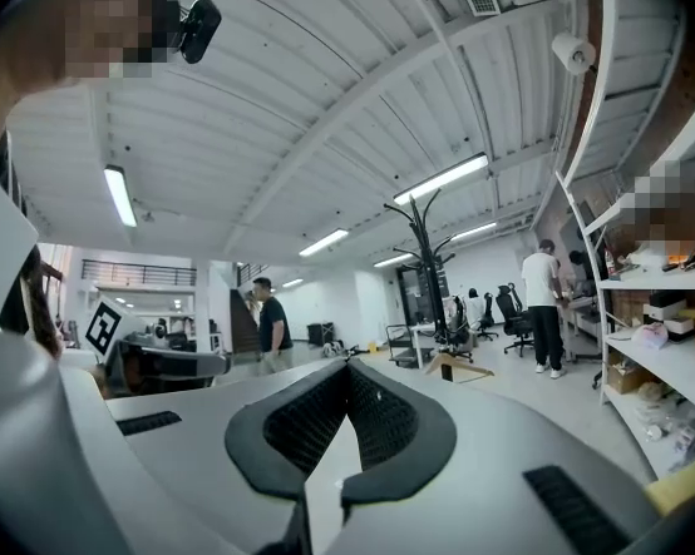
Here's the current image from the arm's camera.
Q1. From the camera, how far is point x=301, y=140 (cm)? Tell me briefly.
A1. 157 cm from the camera.

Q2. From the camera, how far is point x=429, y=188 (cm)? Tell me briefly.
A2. 207 cm from the camera.

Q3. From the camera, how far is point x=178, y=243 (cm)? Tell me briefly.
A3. 312 cm from the camera.

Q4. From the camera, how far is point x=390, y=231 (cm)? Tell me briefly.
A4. 427 cm from the camera.

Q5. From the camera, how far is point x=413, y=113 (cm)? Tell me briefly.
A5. 141 cm from the camera.

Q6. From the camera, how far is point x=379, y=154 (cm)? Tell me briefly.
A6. 196 cm from the camera.

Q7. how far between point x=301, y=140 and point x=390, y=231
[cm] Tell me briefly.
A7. It comes to 308 cm.

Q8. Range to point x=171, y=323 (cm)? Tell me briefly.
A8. The camera is 297 cm from point x=171, y=323.

